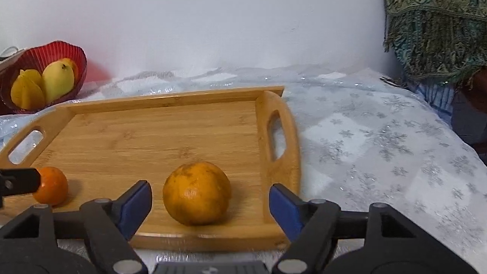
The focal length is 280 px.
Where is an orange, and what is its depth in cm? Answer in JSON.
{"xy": [196, 193], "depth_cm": 19.4}
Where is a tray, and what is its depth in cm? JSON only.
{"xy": [106, 145], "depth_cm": 34.7}
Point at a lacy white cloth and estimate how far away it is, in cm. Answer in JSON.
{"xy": [373, 142], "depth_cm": 29.6}
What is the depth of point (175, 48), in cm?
65.4
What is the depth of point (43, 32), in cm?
65.0
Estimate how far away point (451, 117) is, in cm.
46.6
